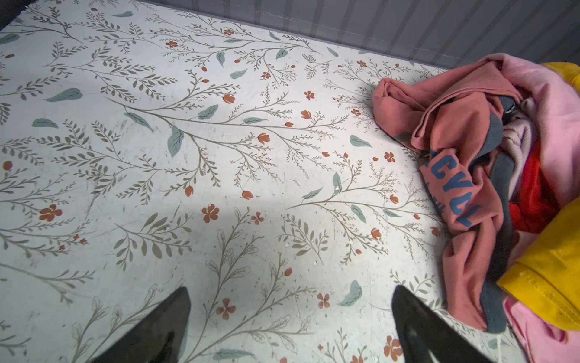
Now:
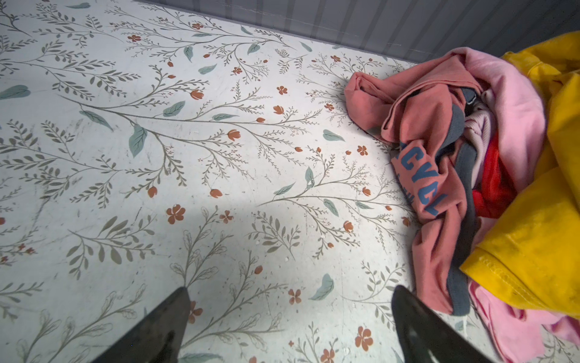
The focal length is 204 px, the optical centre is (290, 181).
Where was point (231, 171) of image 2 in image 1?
[261, 173]
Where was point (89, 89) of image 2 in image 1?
[132, 93]
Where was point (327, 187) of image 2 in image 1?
[354, 193]
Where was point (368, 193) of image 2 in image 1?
[396, 201]
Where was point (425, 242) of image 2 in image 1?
[458, 254]
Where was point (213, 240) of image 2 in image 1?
[245, 241]
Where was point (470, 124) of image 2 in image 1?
[509, 134]
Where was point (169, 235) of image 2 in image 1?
[205, 233]
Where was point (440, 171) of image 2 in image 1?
[475, 182]
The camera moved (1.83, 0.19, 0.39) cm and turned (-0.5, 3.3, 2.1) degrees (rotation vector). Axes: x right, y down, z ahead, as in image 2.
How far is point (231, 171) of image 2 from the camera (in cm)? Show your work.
Same point in image 1: (261, 173)
Lens distortion: small
Without the rotation = (261, 173) rotated by (0.5, -3.3, -2.1) degrees = (249, 172)
Disparity in x = 249 - 231 = 18 px
Pixels from centre = 249 - 290 = -41 px
Depth = (focal length * move right - pixels from centre * move ahead) / disparity = (204 * 1.83 - (-41) * 0.39) / 18 = (373.32 - (-15.99)) / 18 = 389.31 / 18 = 21.6 cm
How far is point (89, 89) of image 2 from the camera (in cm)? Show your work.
Same point in image 1: (132, 93)
Lens distortion: small, but non-square pixels can throw off triangulation
Depth ≈ 22.4 cm
